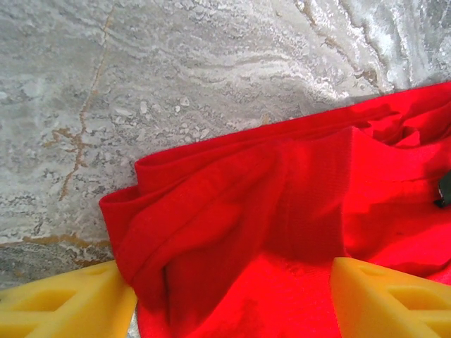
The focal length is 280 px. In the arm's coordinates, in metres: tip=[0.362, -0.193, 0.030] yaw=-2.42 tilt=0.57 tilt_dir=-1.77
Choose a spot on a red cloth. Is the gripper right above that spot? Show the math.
Red cloth: pixel (229, 232)
Spot straight below the gripper: (232, 273)
Offset right in the picture: about -0.001 m
Offset up in the picture: about 0.014 m
Picture right, in the arm's axes = (cos(yaw), sin(yaw)) = (cos(-2.42), sin(-2.42)) = (-0.751, -0.661)
Picture up, in the arm's axes = (-sin(yaw), cos(yaw)) = (0.661, -0.751)
Move = offset right * picture right + offset up * picture up = -0.001 * (-0.751, -0.661) + 0.014 * (0.661, -0.751) = (0.010, -0.010) m
Target = tip + move = (0.362, -0.193) + (0.010, -0.010) = (0.372, -0.203) m
Length of the move = sqrt(0.010^2 + (-0.010)^2) = 0.014 m
Lined up (within 0.02 m)? 0.014 < 0.02, so yes
